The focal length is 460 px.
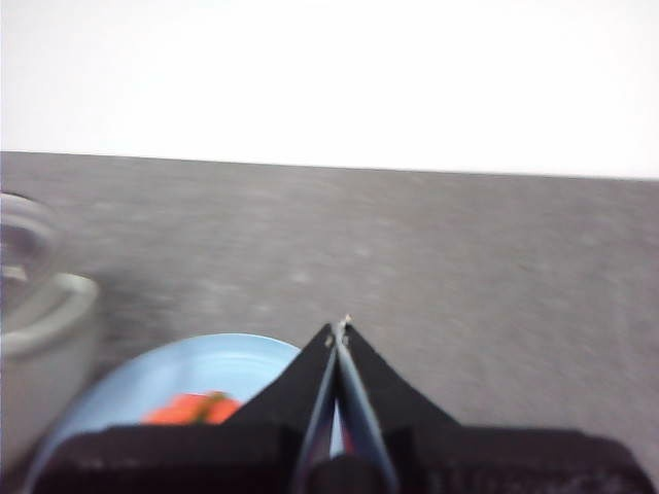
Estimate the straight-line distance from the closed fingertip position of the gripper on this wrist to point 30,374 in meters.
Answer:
0.25

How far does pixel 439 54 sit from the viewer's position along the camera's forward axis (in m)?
0.68

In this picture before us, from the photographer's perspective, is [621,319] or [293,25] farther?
[293,25]

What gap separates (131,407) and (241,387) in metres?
0.08

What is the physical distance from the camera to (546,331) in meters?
0.43

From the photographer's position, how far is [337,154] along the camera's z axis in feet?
2.61

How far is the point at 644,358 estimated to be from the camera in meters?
0.40

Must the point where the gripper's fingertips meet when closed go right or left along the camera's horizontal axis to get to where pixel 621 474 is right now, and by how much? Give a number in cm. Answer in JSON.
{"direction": "right", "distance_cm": 3.2}

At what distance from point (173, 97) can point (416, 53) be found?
413 millimetres

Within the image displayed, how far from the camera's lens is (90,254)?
57.2cm

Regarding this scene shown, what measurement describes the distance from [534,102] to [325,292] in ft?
1.47

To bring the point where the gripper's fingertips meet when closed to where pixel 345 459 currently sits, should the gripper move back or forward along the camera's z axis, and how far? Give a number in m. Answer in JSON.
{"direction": "back", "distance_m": 0.059}

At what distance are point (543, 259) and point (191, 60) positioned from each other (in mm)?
614

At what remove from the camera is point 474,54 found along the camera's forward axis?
67.3cm

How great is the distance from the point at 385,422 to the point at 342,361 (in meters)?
0.03

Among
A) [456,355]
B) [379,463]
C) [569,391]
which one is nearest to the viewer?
[379,463]

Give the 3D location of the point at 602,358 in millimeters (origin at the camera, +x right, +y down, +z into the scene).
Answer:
(229, 98, 402)

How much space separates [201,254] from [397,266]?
238 mm

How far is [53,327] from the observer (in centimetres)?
27.8

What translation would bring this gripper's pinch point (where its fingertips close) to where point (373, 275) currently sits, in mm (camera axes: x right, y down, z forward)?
(40, 7, 386)

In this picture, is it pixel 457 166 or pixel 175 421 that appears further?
pixel 457 166

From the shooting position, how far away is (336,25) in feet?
2.27

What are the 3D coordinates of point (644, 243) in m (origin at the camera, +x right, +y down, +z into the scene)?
(0.365, -0.003, 0.556)

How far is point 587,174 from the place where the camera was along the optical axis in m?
0.73

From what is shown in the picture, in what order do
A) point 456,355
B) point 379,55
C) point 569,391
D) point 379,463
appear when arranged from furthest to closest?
point 379,55
point 456,355
point 569,391
point 379,463

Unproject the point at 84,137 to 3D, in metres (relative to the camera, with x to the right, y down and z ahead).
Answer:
(-0.471, -0.202, 0.869)

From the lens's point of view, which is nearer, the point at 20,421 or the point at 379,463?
the point at 379,463
